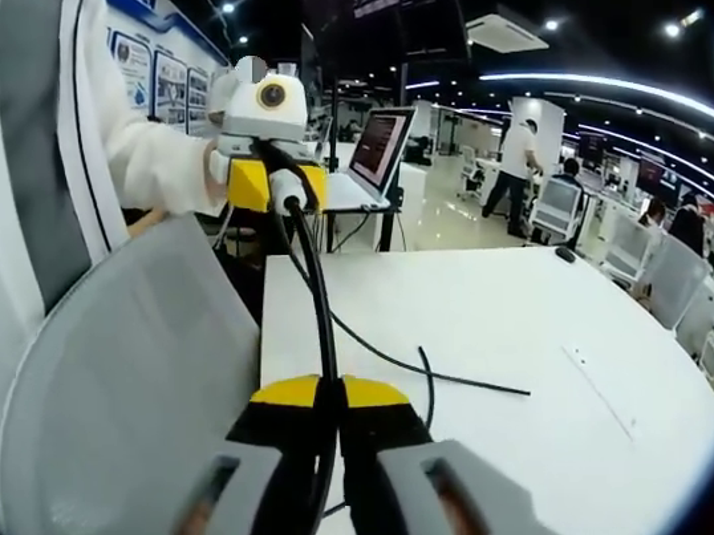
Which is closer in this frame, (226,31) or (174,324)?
(174,324)

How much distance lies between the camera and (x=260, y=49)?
331.9cm

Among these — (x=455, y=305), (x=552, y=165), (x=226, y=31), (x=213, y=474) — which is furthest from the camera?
(x=552, y=165)

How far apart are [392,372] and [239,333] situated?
9.53 inches

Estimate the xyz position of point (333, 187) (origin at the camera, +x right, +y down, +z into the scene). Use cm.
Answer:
(-6.4, -22.4, 76.3)

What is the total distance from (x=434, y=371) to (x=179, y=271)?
0.398 metres

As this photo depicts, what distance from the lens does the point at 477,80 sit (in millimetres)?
4383

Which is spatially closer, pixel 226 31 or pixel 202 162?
pixel 202 162

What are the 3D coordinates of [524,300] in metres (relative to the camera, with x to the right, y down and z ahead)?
(0.420, 0.087, 0.605)

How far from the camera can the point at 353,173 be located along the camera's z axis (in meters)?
0.845

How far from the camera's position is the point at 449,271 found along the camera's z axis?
2.316 ft

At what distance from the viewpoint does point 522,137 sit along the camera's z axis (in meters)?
2.792

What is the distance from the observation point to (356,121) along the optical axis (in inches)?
189.64

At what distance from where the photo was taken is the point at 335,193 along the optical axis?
0.717 m

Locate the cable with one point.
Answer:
[312,279]

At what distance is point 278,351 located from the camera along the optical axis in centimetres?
42.1

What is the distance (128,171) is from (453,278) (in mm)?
693

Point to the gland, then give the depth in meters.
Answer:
(285, 187), 0.142 meters

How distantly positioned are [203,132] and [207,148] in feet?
11.827
